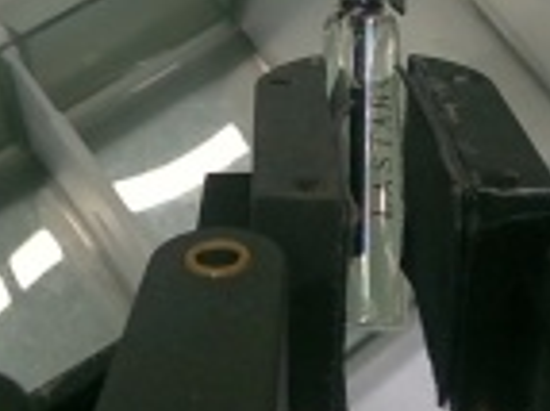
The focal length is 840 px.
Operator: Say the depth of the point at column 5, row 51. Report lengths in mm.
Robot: about 119 millimetres
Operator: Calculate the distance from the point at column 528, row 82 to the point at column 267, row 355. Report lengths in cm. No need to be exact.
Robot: about 14 centimetres
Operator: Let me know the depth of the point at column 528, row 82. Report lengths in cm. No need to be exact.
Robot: about 18 centimetres
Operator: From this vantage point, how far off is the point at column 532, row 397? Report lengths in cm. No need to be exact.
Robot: about 8 centimetres
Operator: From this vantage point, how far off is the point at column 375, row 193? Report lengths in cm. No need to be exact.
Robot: about 10 centimetres
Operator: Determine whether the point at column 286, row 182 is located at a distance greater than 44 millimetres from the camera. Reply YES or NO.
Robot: YES
